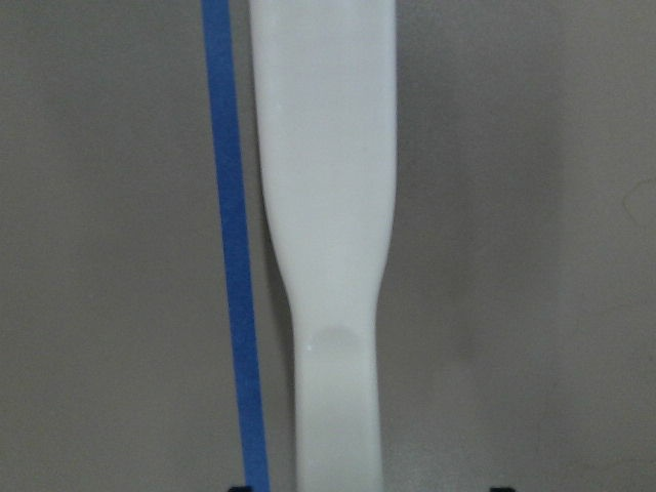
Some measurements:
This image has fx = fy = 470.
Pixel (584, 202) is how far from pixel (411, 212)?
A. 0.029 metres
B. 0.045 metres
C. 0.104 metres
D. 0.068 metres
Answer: D.
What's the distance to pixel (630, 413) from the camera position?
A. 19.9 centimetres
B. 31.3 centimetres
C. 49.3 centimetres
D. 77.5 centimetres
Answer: A.
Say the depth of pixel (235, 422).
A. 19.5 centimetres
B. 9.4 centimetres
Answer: A.
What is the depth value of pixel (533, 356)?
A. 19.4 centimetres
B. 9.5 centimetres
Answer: A.
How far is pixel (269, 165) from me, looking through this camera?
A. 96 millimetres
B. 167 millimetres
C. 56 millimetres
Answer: B.
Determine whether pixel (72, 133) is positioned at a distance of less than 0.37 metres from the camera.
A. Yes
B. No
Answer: A.
